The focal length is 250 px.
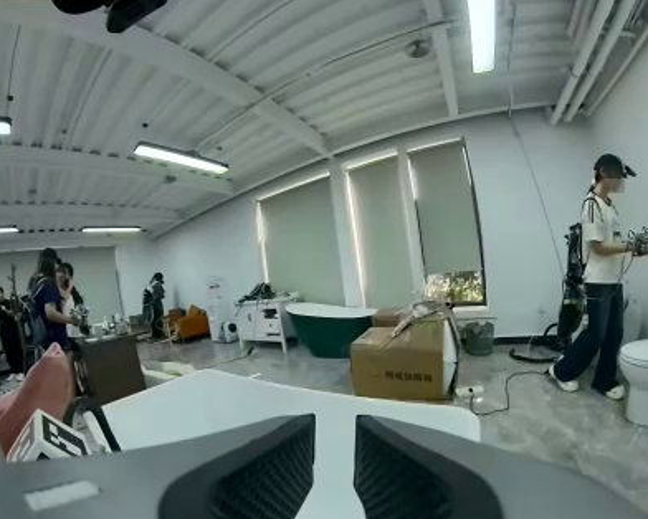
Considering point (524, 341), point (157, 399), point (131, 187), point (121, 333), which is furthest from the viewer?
point (131, 187)

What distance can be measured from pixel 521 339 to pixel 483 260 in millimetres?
1006

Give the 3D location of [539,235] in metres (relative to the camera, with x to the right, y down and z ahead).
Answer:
(2.309, -0.324, 2.191)

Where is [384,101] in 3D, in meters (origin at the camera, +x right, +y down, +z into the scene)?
(0.629, -1.722, 2.484)

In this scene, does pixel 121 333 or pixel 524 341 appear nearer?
pixel 121 333

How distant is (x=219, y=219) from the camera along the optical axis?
4.519 m

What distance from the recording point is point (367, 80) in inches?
84.73

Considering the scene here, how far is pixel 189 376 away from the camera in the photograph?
1.241 metres

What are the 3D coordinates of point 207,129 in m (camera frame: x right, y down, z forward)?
(-1.280, -1.453, 2.538)

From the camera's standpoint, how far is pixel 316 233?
361.2 centimetres

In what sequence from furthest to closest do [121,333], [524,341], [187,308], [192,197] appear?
[187,308] → [192,197] → [524,341] → [121,333]

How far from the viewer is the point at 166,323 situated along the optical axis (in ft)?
11.844

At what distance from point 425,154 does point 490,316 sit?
209.6 centimetres

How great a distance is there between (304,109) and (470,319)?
296.5cm

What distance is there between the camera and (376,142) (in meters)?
3.183

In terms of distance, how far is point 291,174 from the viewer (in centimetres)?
378.0

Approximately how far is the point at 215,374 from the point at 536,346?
9.676 ft

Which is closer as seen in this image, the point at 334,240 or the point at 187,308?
the point at 334,240

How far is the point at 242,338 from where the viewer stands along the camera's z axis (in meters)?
3.569

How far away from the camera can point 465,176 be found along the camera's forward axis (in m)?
2.682

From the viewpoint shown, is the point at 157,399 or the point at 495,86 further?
the point at 495,86

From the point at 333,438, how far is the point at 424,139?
127.95 inches

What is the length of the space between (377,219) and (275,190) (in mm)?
1730
